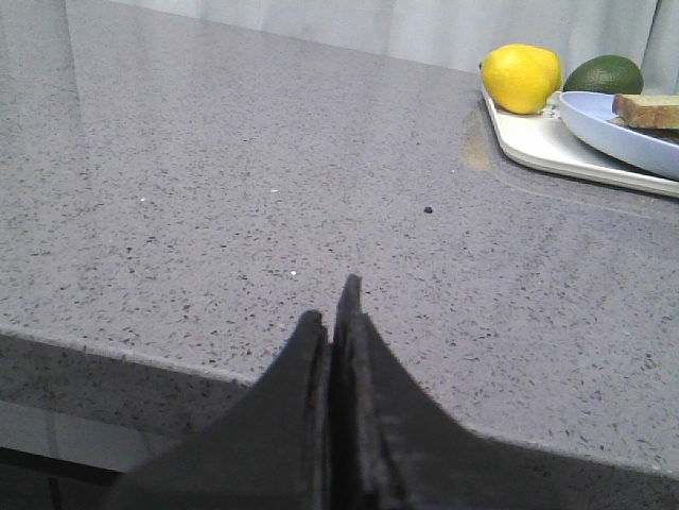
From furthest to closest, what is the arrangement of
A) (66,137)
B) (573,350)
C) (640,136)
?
1. (640,136)
2. (66,137)
3. (573,350)

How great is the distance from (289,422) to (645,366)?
21.0 cm

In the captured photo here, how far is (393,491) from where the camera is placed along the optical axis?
0.198ft

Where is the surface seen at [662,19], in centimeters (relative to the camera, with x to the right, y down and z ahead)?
(41.3, -27.1, 67.0)

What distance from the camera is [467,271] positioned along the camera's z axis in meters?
0.270

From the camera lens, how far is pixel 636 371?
0.222 m

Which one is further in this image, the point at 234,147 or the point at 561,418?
the point at 234,147

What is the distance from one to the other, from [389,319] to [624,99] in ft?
1.208

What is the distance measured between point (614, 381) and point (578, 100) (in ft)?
1.268

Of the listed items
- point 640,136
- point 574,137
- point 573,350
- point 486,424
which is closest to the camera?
point 486,424

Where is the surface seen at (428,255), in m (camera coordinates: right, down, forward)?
(0.047, 0.013, 0.279)

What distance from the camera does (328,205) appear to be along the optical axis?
0.312 metres

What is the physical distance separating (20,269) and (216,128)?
0.203 m

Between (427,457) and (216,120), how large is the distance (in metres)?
0.377

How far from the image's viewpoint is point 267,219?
0.941ft

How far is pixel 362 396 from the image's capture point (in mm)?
83

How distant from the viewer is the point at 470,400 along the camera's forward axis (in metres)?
0.193

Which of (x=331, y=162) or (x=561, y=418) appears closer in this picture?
(x=561, y=418)

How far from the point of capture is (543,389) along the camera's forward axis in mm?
204

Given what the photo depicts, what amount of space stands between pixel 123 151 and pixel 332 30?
0.481 metres

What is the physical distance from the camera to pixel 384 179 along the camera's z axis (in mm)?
359

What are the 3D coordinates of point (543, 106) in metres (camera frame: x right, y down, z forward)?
(0.215, -0.132, 0.554)

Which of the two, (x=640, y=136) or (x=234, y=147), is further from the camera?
(x=640, y=136)
